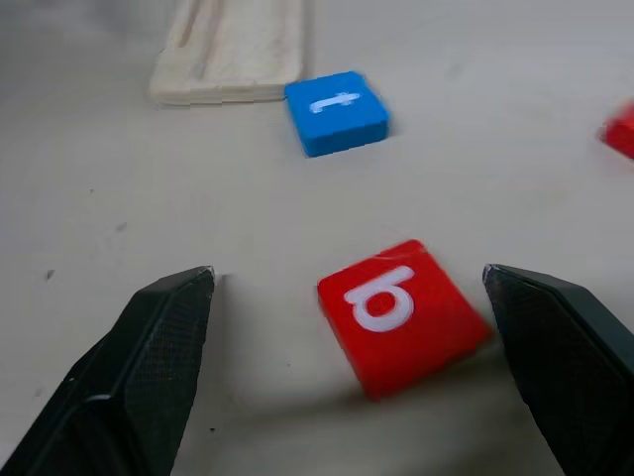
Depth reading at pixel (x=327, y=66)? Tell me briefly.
The estimated depth of pixel (x=327, y=66) from the camera is 148 mm.
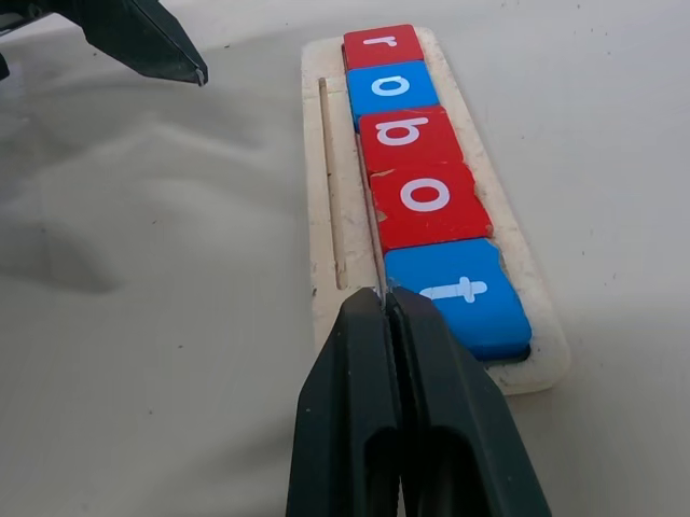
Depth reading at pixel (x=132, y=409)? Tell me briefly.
The estimated depth of pixel (x=132, y=409) from the camera is 104 mm.
